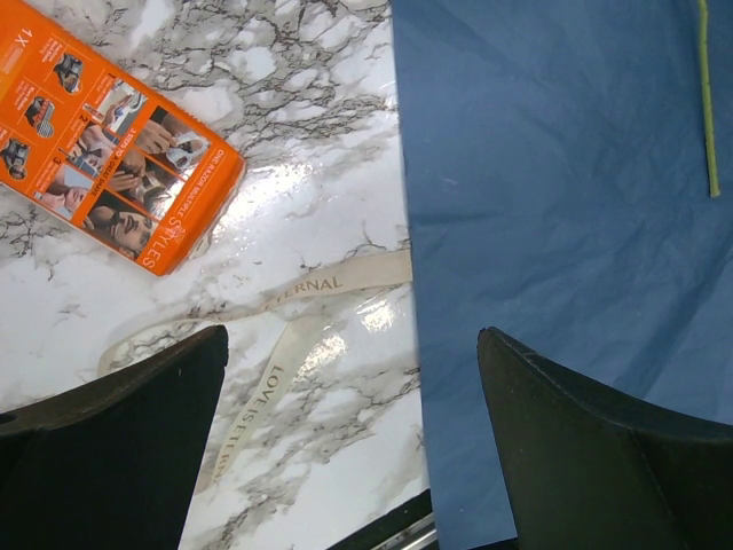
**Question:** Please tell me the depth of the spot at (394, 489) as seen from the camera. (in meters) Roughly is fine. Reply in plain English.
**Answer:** Depth: 0.38 meters.

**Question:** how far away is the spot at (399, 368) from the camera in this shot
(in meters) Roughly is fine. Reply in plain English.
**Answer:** 0.36 meters, roughly.

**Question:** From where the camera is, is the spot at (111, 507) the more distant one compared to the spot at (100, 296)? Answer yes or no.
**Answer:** no

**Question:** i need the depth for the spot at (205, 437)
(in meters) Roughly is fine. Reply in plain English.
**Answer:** The depth is 0.13 meters.

